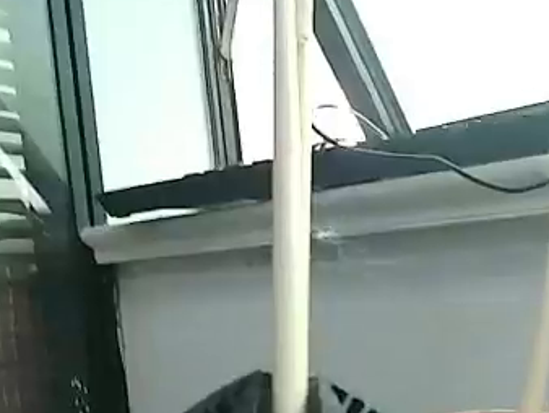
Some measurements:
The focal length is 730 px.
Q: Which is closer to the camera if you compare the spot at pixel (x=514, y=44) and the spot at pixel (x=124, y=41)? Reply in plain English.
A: The spot at pixel (x=514, y=44), I think.
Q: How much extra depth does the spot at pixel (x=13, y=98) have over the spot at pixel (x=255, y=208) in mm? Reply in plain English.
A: Around 145 millimetres, I think.
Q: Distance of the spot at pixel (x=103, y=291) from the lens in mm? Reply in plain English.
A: Its depth is about 744 millimetres.
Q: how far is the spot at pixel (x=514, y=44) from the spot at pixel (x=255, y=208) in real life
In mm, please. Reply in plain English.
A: Around 253 millimetres, point to point.
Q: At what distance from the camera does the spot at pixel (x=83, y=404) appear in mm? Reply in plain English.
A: Somewhere near 703 millimetres.
